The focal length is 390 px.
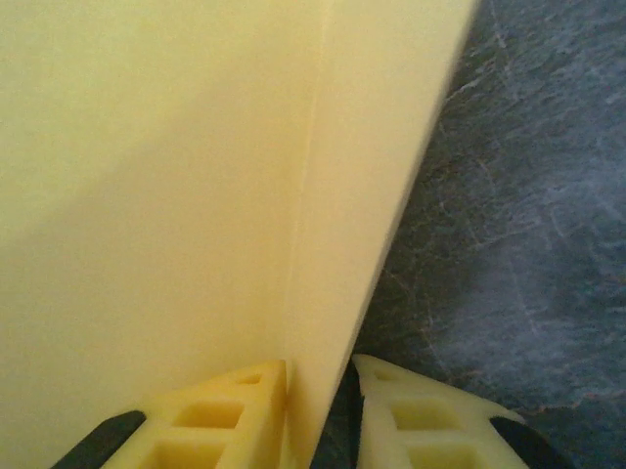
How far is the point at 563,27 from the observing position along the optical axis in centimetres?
7.6

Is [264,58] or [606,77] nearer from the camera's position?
[606,77]

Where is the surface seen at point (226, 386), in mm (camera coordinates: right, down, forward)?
(-16, 30, 76)

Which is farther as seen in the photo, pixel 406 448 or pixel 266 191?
pixel 266 191

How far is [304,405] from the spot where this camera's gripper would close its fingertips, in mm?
8

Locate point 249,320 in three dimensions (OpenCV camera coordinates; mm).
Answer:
(-17, 24, 110)

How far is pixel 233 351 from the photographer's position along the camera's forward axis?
0.364 ft

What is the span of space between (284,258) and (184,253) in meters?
0.029

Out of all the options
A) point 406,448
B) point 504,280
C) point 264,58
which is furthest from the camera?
point 264,58

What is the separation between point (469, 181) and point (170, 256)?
0.271 feet

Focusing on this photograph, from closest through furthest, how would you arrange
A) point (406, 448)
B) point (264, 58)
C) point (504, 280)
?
point (406, 448) < point (504, 280) < point (264, 58)

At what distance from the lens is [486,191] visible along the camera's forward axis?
82 millimetres

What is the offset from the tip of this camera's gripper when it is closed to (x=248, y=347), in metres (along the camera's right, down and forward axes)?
(-0.018, -0.003, 0.017)

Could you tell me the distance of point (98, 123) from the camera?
113 mm

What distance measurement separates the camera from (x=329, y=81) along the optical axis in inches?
3.94

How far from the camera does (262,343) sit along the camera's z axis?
4.32 inches

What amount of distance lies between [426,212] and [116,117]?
92mm

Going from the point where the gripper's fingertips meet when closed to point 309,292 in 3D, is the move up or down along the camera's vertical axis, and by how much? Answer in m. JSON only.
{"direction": "up", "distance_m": 0.020}

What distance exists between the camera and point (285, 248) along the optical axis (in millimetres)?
108

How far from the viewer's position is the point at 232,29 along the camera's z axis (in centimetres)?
10.6

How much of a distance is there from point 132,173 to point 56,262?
0.038m

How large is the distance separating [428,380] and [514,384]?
0.055ft

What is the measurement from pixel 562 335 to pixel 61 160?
0.449 ft

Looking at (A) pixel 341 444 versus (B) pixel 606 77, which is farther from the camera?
(A) pixel 341 444

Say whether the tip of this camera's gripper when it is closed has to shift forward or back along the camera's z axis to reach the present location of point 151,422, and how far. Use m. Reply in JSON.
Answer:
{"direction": "back", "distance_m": 0.030}

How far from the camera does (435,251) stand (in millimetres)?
87

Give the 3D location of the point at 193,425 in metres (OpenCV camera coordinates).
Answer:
(-0.022, 0.036, 0.072)
